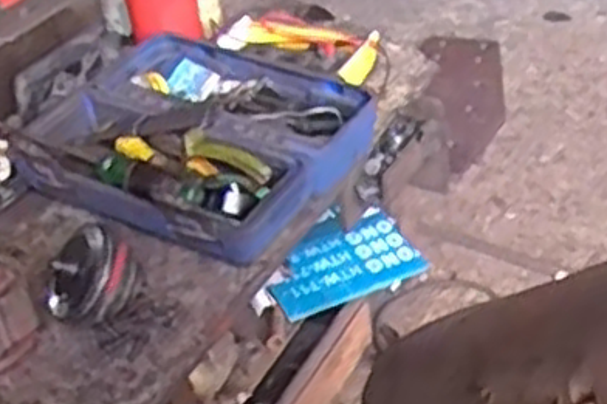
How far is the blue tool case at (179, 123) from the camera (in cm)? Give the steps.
Edges: (14, 163), (375, 103)
True span ≈ 35.7 cm
Span in pixels = √((375 − 14)² + (163 − 103)²) = 366 px
Focal length ≈ 990 px
Depth = focal length × true span / span in pixels = 990 × 35.7 / 366 = 96.6 cm
